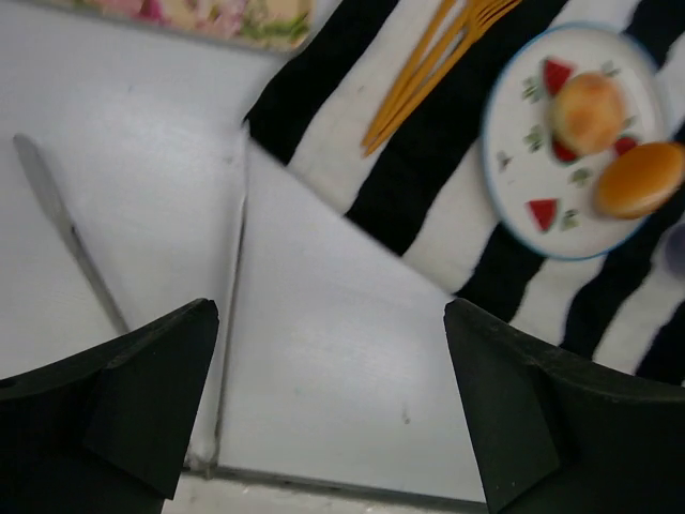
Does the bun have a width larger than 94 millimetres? No
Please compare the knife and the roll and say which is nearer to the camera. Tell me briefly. The knife is nearer.
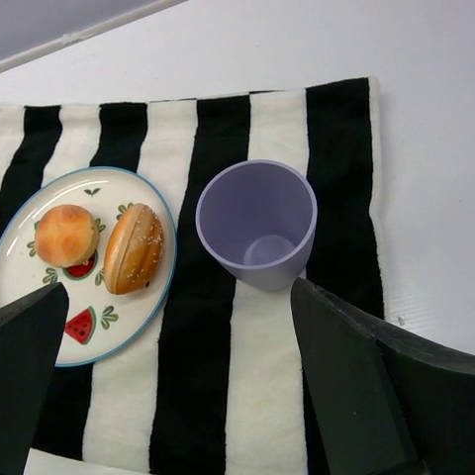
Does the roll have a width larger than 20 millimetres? Yes
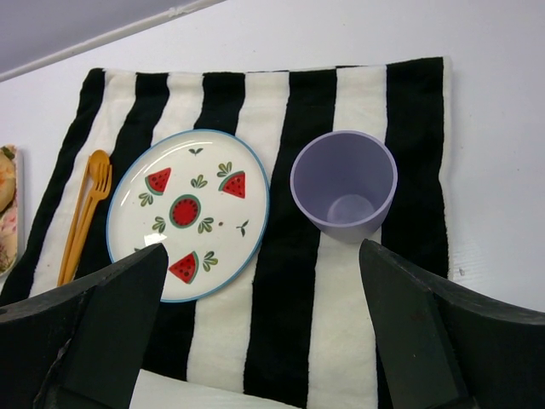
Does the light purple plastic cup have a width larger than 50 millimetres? Yes
